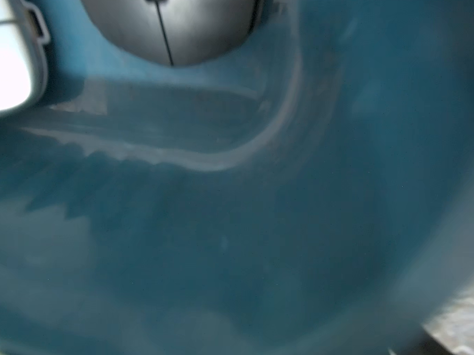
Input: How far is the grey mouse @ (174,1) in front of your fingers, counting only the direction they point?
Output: It's 0.3 in.
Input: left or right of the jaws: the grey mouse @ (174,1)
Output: Left, judging by the image.
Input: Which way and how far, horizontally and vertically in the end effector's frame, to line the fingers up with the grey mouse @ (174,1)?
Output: Shift 0.7 in left and 3.7 in up.
